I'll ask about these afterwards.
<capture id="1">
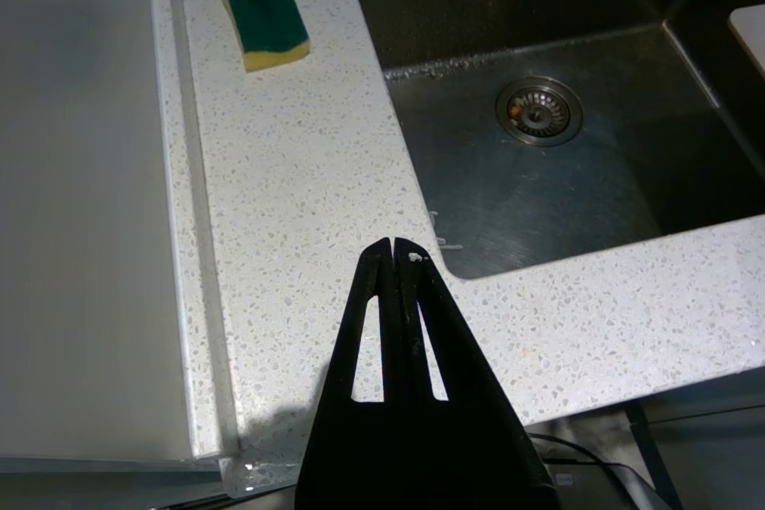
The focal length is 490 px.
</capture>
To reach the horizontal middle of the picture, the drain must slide left.
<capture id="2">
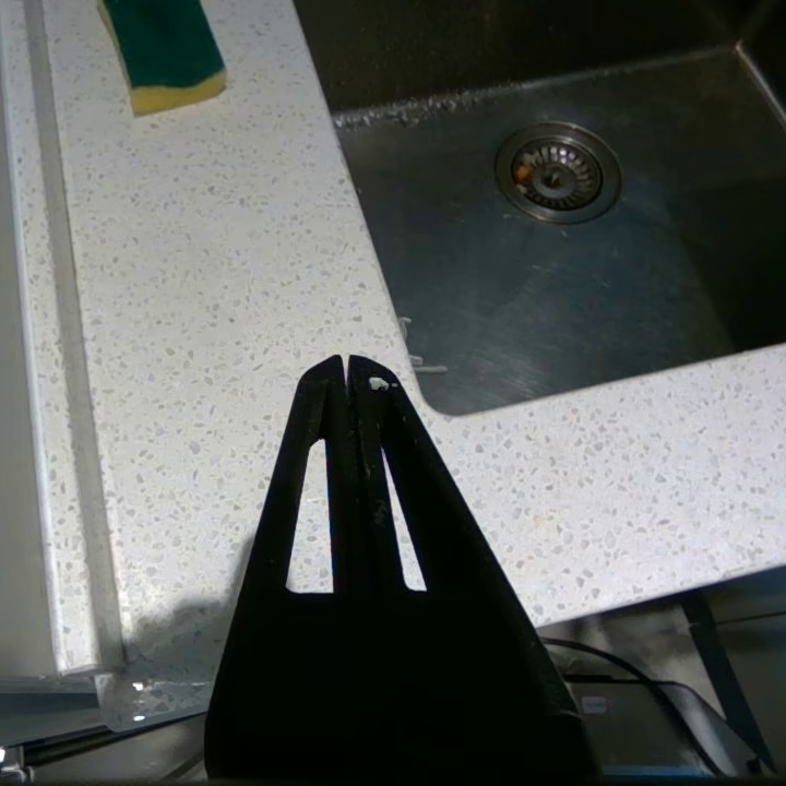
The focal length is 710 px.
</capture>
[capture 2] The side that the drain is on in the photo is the right.
